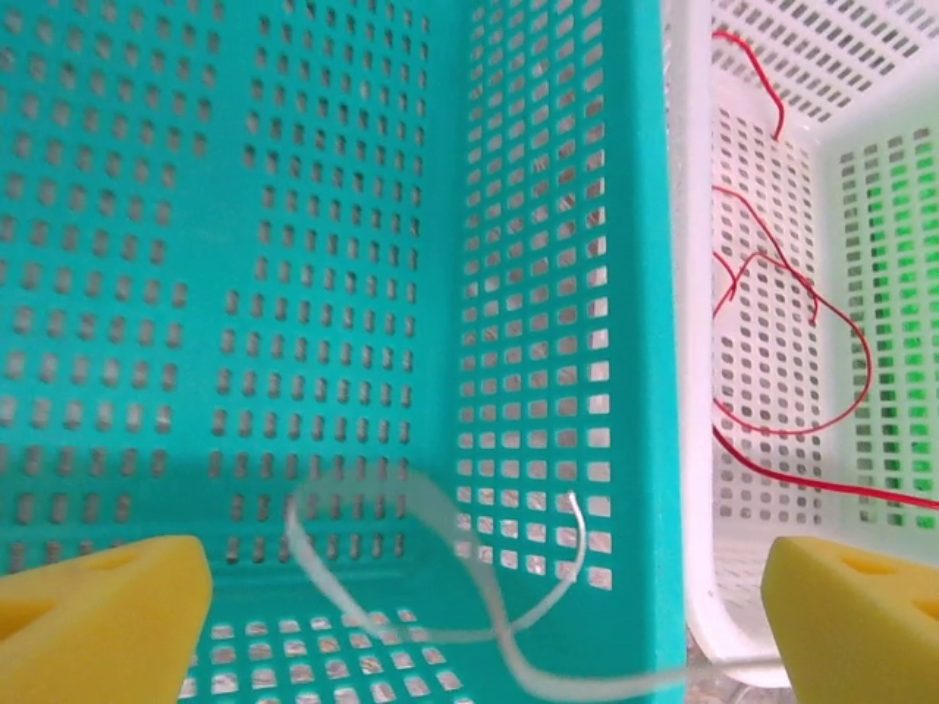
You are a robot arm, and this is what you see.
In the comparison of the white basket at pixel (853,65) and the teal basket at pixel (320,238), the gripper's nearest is the teal basket.
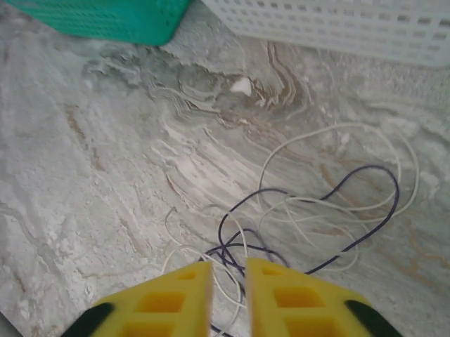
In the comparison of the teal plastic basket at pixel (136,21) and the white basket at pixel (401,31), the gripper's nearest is the white basket.
